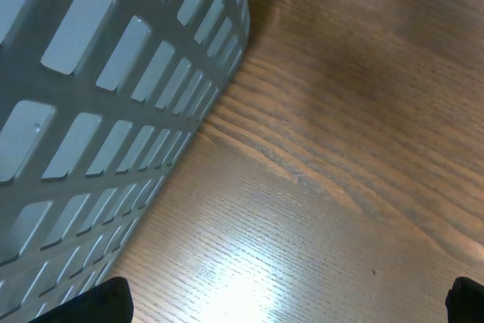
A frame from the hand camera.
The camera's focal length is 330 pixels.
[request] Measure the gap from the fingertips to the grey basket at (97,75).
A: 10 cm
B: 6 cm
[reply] A
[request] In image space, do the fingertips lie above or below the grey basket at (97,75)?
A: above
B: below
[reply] B
